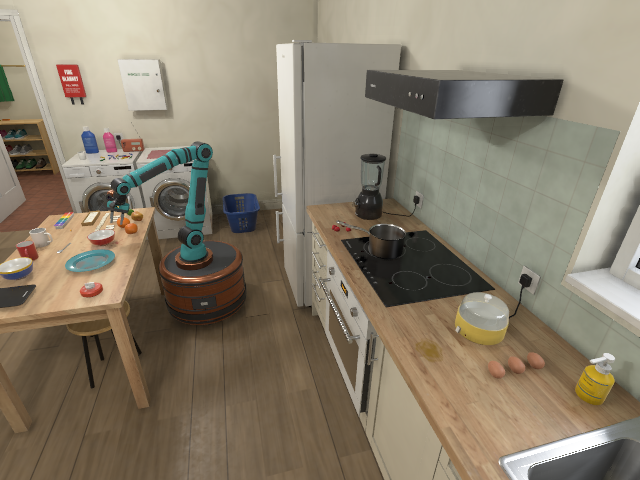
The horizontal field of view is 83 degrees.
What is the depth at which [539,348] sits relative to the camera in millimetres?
1252

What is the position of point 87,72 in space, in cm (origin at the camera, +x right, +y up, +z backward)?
(-225.5, 162.5, -350.8)

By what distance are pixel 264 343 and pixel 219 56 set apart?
9.688 ft

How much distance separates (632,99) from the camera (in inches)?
39.34

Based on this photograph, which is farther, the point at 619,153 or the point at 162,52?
the point at 162,52

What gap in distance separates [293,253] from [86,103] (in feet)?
9.01

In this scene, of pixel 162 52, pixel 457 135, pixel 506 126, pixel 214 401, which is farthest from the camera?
pixel 162 52

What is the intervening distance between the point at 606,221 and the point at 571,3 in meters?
0.70

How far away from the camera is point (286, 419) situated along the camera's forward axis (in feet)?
6.57

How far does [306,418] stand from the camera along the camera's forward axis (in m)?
2.01

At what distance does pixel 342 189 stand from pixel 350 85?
0.65 metres

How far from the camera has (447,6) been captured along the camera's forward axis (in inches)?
67.95

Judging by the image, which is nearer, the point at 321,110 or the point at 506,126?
the point at 506,126

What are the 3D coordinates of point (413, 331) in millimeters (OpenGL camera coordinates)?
(341, -334, -1319)

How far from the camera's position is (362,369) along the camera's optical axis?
158.0 centimetres

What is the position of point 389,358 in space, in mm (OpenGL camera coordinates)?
(269, -459, -1400)

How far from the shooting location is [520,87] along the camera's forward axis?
1160mm

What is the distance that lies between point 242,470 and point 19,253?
1661 millimetres

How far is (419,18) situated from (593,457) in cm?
205.4

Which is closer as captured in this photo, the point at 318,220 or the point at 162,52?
the point at 318,220

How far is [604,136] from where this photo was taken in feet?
3.55

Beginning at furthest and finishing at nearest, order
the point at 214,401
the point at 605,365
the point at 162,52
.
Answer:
the point at 162,52
the point at 214,401
the point at 605,365

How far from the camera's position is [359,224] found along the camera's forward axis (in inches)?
83.66
